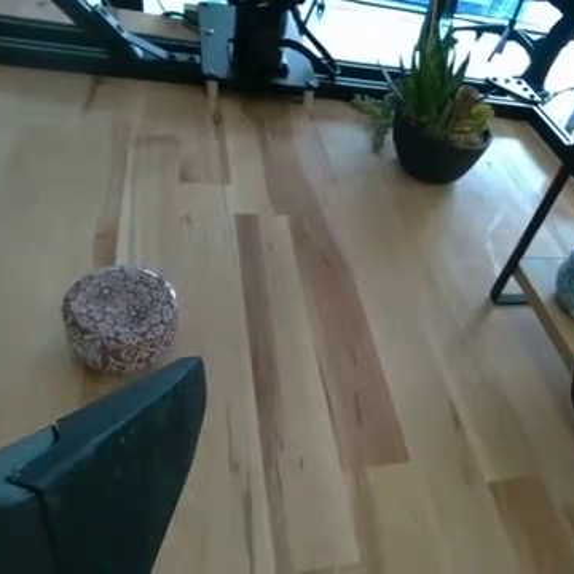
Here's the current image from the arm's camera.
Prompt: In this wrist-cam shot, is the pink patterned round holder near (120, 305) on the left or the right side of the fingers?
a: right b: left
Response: b

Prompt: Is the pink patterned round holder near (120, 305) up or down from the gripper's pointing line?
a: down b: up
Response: a

